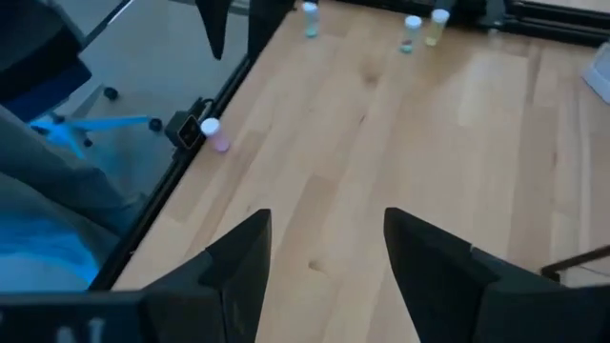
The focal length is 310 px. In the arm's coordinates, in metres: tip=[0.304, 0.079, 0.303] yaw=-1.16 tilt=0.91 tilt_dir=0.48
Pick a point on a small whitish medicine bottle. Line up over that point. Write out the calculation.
Small whitish medicine bottle: pixel (211, 125)
Spot straight below the gripper: (333, 319)
Gap right in the image ≈ -0.167 m
Gap up in the image ≈ 0.253 m
Image right, in the arm's axes = (cos(yaw), sin(yaw)) = (cos(-1.16), sin(-1.16)) = (0.399, -0.917)
Image up, in the arm's axes = (-sin(yaw), cos(yaw)) = (0.917, 0.399)
Move = gap right · image right + gap up · image up = -0.167 · (0.399, -0.917) + 0.253 · (0.917, 0.399) = (0.165, 0.254) m
New position = tip + move = (0.304, 0.079) + (0.165, 0.254) = (0.469, 0.333) m
Length of the move = √(0.165² + 0.254²) = 0.303 m
Lined up already (within 0.02 m)? 0.303 ≥ 0.02, so no
